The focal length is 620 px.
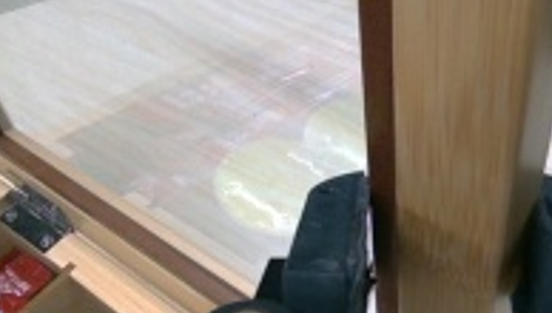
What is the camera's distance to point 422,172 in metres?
0.083

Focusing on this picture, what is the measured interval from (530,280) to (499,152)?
0.024m

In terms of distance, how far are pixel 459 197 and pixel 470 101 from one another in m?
0.015

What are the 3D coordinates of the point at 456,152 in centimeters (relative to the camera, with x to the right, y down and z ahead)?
(2.3, -0.1, 7.8)

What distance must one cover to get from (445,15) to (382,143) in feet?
0.074

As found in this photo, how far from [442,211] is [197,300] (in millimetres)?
128

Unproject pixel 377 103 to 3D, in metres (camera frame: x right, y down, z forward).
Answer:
(0.014, -0.007, 0.084)

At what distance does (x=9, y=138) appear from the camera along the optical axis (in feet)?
0.906

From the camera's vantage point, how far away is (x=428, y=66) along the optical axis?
0.075 m

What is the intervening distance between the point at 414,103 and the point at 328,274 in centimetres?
2.5

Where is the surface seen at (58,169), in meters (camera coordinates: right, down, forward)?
(-0.084, 0.005, 0.264)

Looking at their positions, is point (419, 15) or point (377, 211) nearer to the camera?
point (419, 15)

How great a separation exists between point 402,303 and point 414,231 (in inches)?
0.75

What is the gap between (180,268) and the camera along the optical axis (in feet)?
0.688

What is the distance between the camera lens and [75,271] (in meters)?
0.227

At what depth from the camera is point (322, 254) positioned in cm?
7.6

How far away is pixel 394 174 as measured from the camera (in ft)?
0.287

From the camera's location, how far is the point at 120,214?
0.239 metres

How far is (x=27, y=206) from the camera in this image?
10.12 inches
